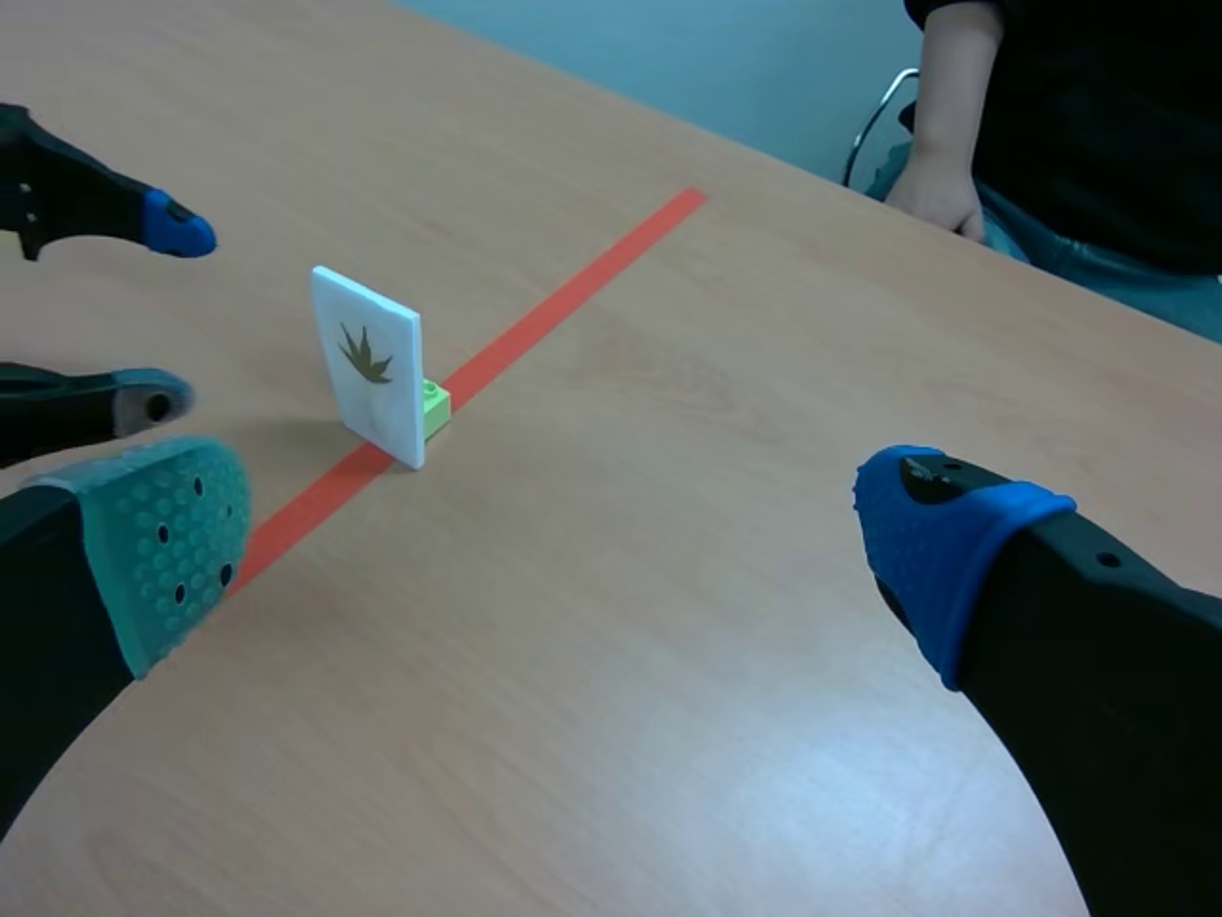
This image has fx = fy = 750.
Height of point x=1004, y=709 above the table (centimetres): 23
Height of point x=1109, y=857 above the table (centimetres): 23
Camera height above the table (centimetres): 31
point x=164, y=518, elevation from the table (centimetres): 22
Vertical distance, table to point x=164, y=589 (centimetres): 22
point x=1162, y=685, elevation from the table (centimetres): 25
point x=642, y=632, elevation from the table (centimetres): 0
